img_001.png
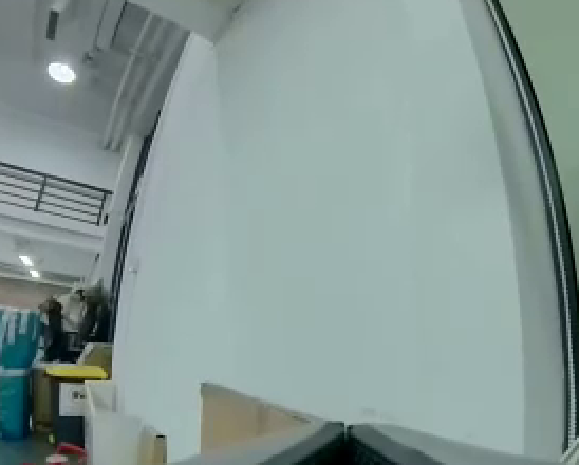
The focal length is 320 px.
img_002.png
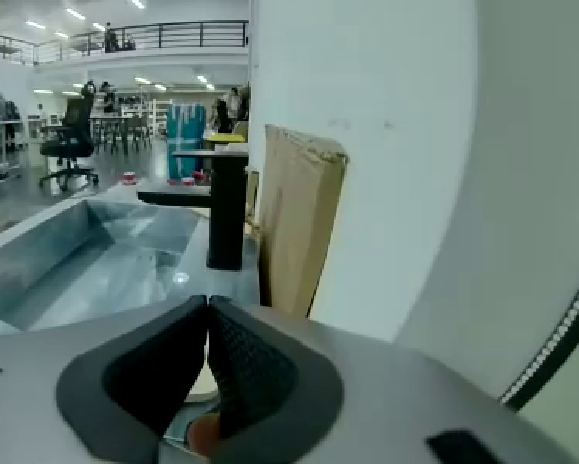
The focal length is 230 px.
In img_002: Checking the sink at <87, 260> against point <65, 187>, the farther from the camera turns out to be point <65, 187>.
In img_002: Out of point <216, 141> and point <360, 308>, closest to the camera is point <360, 308>.
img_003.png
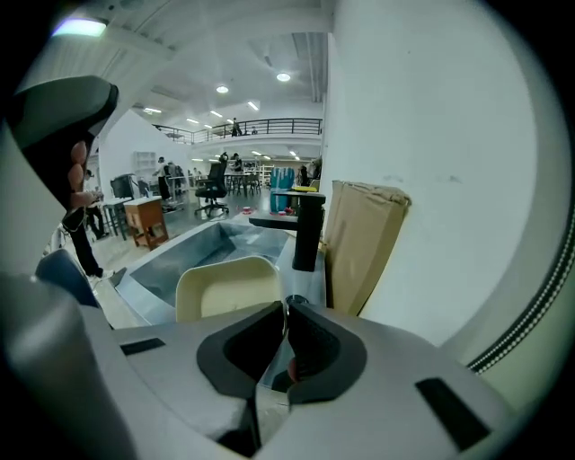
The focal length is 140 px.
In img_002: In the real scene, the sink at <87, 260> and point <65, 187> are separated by 2342 mm, point to point.
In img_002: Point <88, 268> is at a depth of 416 mm.
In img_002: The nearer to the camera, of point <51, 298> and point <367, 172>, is point <367, 172>.
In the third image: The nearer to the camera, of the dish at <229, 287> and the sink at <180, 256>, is the dish.
